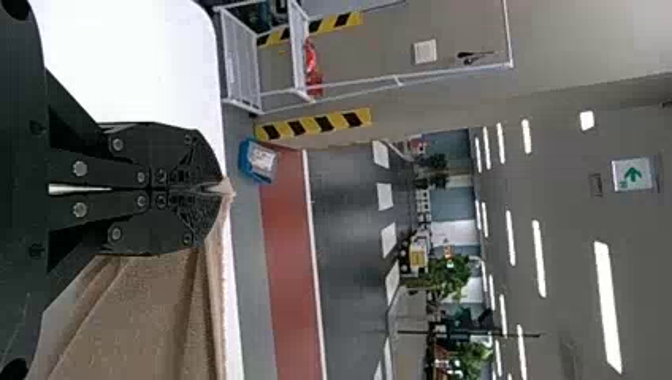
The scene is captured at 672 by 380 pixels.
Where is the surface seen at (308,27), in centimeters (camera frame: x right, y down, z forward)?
(-17.4, -100.6, 213.5)

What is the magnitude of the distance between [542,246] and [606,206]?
99.05 inches

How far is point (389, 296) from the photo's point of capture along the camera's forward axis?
6827 mm

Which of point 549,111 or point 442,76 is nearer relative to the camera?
point 442,76

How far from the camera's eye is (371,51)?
6.899 ft

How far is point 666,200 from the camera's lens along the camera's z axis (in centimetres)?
241.7

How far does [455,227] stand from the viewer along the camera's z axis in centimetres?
1296.0

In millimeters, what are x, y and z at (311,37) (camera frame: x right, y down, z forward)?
(-160, -980, 2212)

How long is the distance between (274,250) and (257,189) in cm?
49.8

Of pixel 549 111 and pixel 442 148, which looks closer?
pixel 549 111

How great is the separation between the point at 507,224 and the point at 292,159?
701.6 centimetres

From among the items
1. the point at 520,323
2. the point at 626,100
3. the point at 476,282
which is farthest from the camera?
the point at 476,282

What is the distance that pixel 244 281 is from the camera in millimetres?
2122

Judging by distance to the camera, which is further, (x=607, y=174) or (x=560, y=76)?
(x=607, y=174)

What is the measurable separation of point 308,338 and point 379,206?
4077 mm

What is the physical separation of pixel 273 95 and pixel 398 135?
1020 mm

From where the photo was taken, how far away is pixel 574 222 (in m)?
4.13

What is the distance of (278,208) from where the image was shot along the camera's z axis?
2659mm

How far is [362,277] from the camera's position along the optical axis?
496.1 cm

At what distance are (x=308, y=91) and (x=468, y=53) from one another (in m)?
0.93

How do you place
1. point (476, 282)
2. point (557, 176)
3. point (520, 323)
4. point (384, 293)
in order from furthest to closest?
point (476, 282) → point (520, 323) → point (384, 293) → point (557, 176)

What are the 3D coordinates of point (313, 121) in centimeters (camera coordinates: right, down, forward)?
(-14.9, -43.6, 222.1)

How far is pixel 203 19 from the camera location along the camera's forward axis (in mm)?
597
